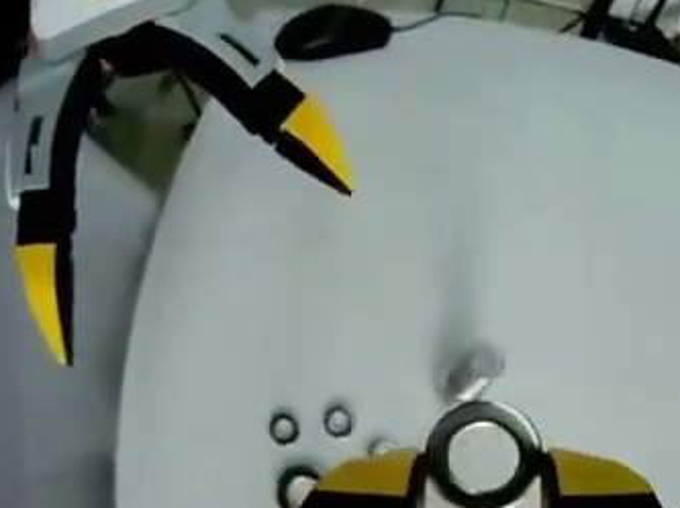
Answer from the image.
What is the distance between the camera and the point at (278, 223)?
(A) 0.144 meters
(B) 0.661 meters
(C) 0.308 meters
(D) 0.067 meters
C
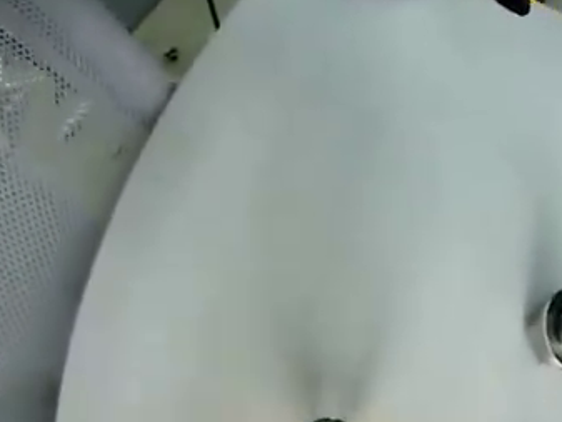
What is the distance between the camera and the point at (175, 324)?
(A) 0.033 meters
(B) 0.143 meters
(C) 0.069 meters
B
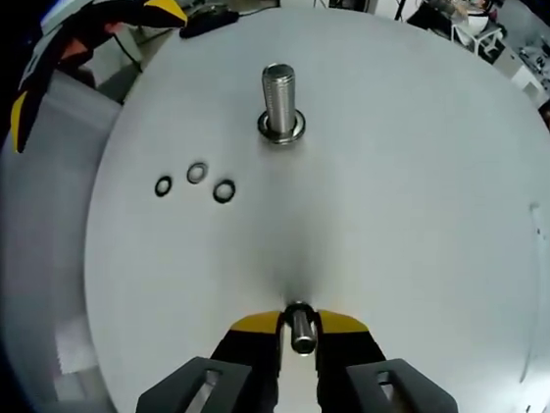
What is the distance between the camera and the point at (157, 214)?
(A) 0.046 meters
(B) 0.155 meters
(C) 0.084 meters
B
